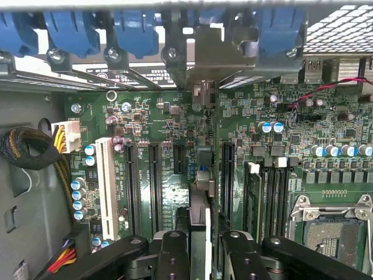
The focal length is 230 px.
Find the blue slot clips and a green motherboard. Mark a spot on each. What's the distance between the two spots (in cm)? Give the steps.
Blue slot clips: pixel (132, 28), depth ~ 6.6 cm
Green motherboard: pixel (326, 125), depth ~ 19.1 cm
Difference in the image plane ~ 13.5 cm
Depth difference = 19.1 - 6.6 = 12.5 cm
Straight-line distance = sqrt(difference in the image plane**2 + depth difference**2) = sqrt(13.5**2 + 12.5**2) = 18.4 cm
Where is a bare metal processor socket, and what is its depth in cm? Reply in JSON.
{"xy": [332, 231], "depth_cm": 20.4}
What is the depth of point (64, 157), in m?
0.19
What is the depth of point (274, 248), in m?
0.10
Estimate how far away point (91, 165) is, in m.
0.19
